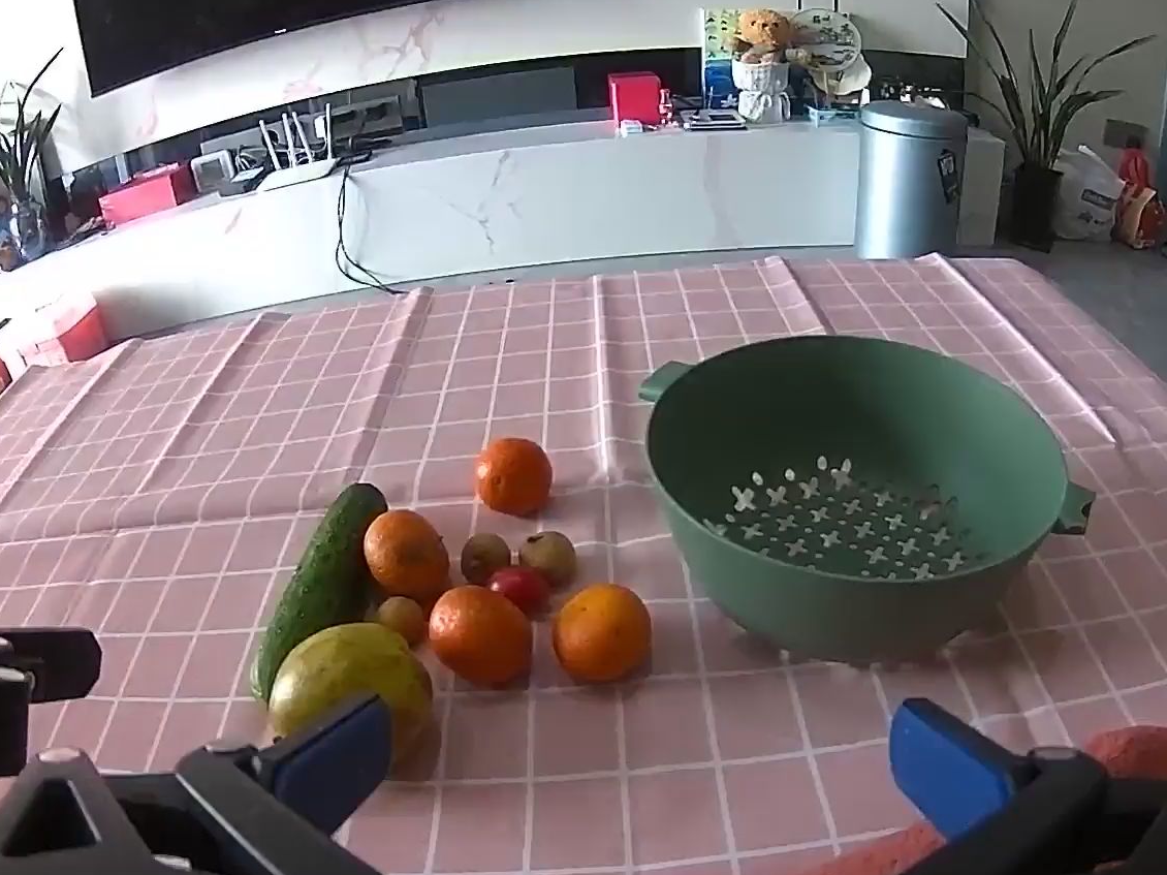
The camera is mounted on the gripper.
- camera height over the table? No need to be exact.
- 271 mm
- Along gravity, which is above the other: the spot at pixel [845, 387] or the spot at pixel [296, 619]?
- The spot at pixel [845, 387]
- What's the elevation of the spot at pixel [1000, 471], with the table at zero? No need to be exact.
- 42 mm
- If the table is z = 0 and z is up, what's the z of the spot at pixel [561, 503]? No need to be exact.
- 0 mm
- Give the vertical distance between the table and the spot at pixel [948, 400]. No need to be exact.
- 59 mm
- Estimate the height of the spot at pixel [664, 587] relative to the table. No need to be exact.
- 0 mm
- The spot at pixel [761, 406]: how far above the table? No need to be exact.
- 49 mm
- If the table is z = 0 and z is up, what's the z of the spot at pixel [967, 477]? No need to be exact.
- 27 mm
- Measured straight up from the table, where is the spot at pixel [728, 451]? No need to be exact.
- 33 mm
